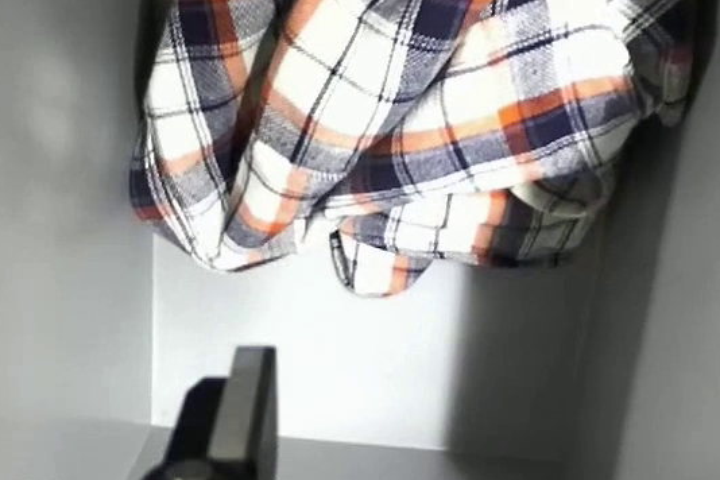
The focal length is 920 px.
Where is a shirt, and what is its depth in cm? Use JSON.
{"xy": [426, 37], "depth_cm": 49.7}
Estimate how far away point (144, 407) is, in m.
0.762
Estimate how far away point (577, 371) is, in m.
0.761
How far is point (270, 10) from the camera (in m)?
0.532
